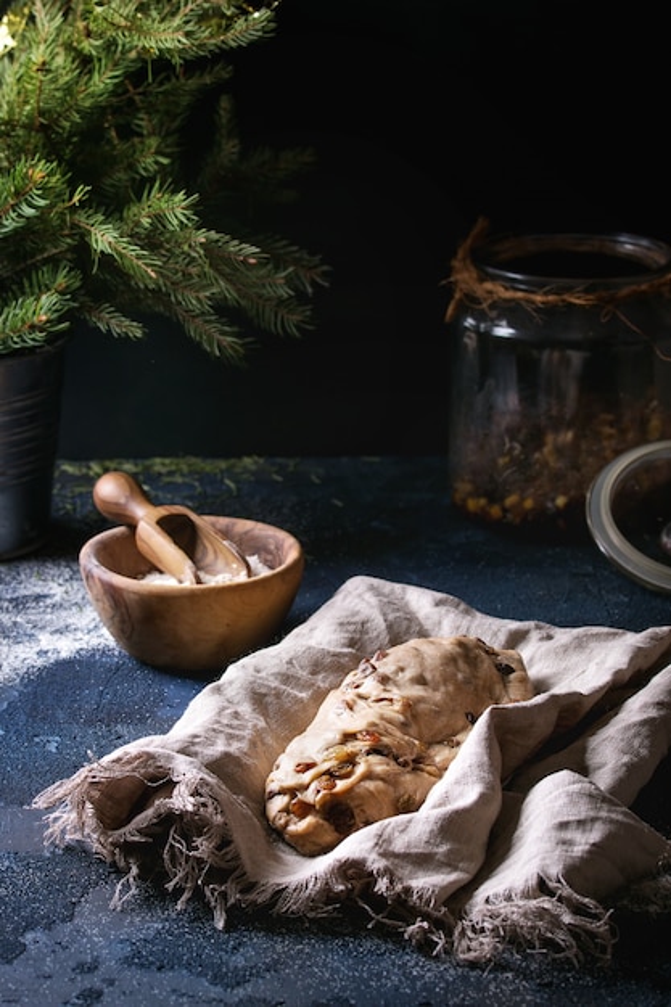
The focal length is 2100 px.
What is the distance between the wooden bowl located at x=192, y=605 and the wooden scoop located at x=168, y=533, measured point to point?
Options: 0.1 metres | 0.2 metres

0.1 metres

0.19 metres of clearance, enough for the wooden bowl?
Options: No | Yes

Yes

Depth reading at the wooden scoop?
Options: 1.5 metres | 0.6 metres | 0.4 metres | 1.0 metres

1.5 metres

From this vantage point, how far off is the wooden bowl?
Options: 5.8 metres | 1.4 metres | 0.7 metres | 2.8 metres

1.4 metres

0.018 metres wide hole, the wooden scoop pass or not
Options: Yes | No

No

